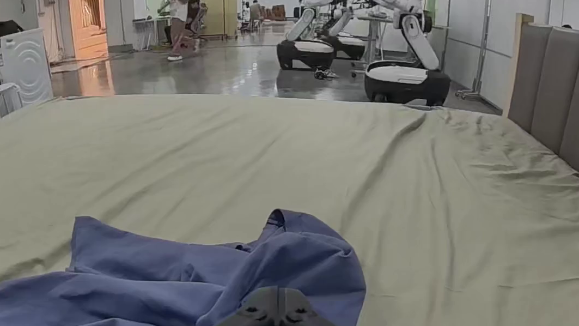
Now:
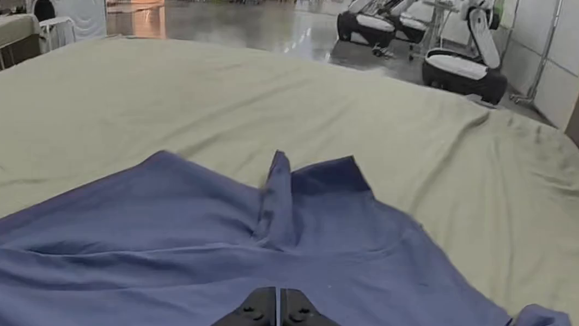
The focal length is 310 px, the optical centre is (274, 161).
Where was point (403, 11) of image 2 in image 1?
[340, 30]
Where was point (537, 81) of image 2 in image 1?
[480, 73]
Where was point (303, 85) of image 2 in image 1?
[233, 123]
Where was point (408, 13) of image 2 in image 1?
[346, 32]
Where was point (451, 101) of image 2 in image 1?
[384, 112]
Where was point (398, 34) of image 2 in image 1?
[339, 53]
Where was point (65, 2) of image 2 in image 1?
[8, 68]
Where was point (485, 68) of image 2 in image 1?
[425, 72]
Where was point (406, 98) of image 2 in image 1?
[336, 118]
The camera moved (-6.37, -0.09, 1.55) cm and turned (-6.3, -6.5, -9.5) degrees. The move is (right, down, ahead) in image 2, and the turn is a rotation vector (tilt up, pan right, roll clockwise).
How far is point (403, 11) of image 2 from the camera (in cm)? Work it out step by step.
Match in image 1: (340, 30)
Lens distortion: too large to triangulate
Depth by eye ~ 442.5 cm
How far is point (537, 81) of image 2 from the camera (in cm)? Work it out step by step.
Match in image 1: (480, 73)
Lens distortion: too large to triangulate
Depth by eye ~ 241.4 cm
